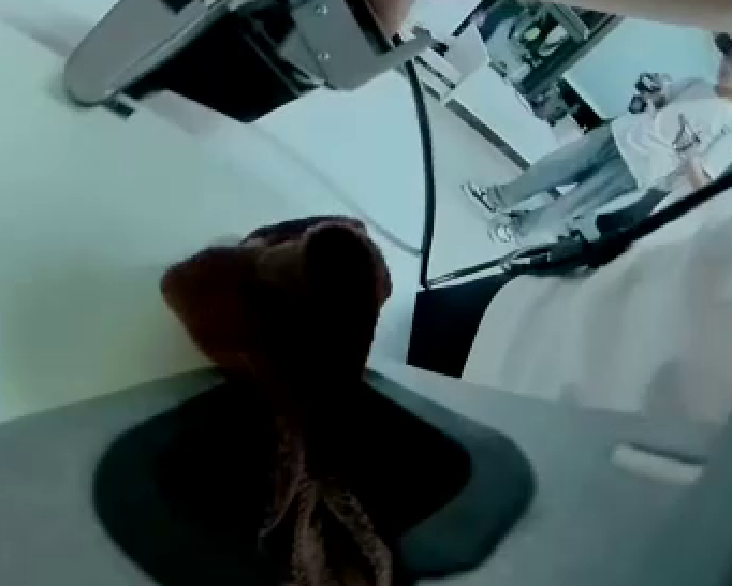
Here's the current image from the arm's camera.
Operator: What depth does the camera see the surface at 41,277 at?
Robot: 0.080 meters
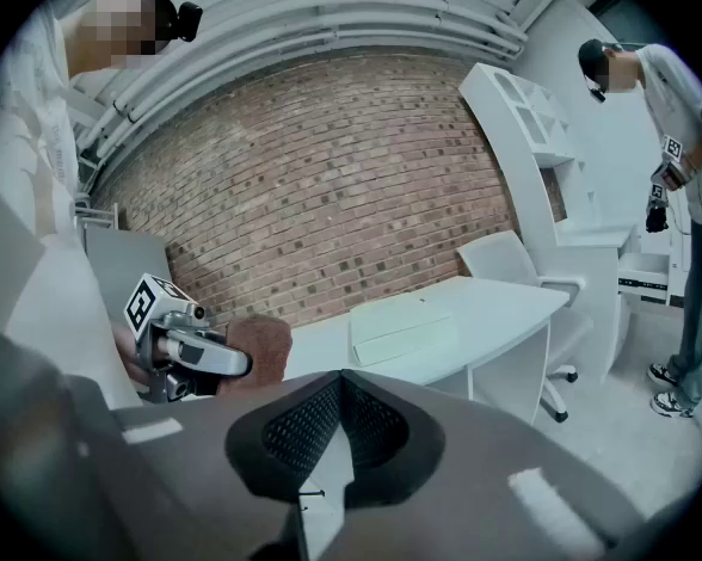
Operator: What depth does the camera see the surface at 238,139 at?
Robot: 0.814 meters
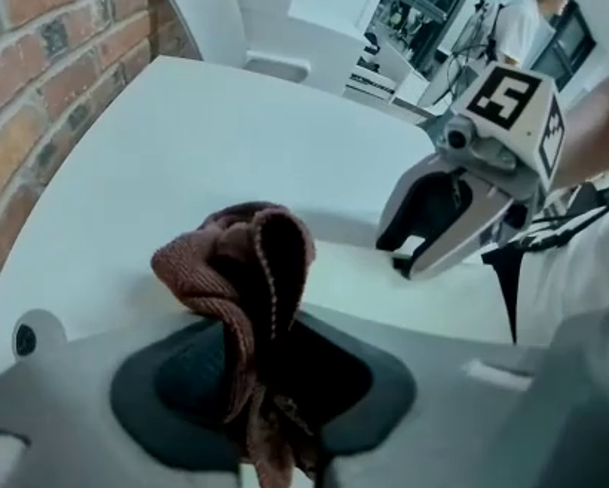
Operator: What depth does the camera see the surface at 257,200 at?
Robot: 0.232 meters
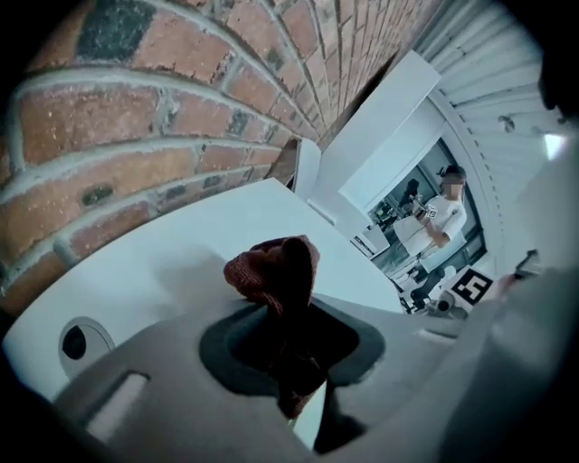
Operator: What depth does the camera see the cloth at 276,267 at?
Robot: 0.095 meters
